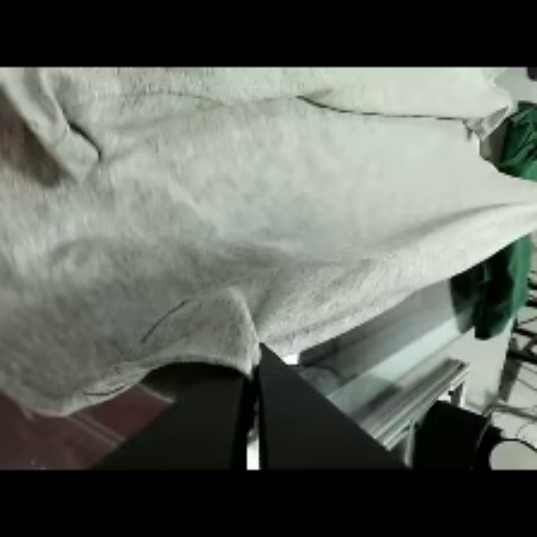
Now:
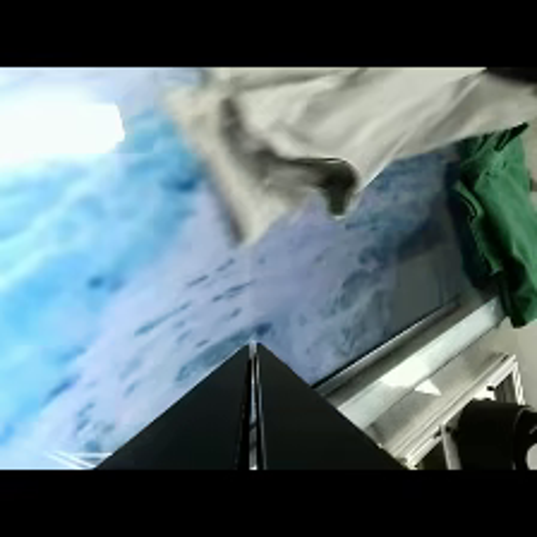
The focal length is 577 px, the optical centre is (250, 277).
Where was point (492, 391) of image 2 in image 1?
[450, 395]
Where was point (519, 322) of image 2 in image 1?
[483, 334]
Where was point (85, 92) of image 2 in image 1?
out of view
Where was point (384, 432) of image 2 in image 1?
[369, 418]
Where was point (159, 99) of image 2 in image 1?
out of view
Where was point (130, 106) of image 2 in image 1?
out of view
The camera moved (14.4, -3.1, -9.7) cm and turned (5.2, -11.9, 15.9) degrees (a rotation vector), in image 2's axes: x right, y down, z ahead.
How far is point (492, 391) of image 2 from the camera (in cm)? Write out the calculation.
Match in image 1: (450, 395)
Lens distortion: small
With the camera's turn undone = (450, 395) rotated by (-5.2, 11.9, -15.9) degrees = (638, 381)
Disparity in x = 638 - 492 = 146 px
Pixels from centre = 638 - 250 = 388 px
Depth = (focal length * move right - pixels from centre * move ahead) / disparity = (577 * 14.4 - 388 * (-9.7)) / 146 = (8308.8 - (-3763.6)) / 146 = 12072.4 / 146 = 82.7 cm
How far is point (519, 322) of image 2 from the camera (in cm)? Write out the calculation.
Match in image 1: (483, 334)
Lens distortion: small
With the camera's turn undone = (483, 334) rotated by (-5.2, 11.9, -15.9) degrees = (655, 304)
Disparity in x = 655 - 519 = 136 px
Pixels from centre = 655 - 250 = 405 px
Depth = (focal length * move right - pixels from centre * move ahead) / disparity = (577 * 14.4 - 405 * (-9.7)) / 136 = (8308.8 - (-3928.5)) / 136 = 12237.3 / 136 = 90.0 cm
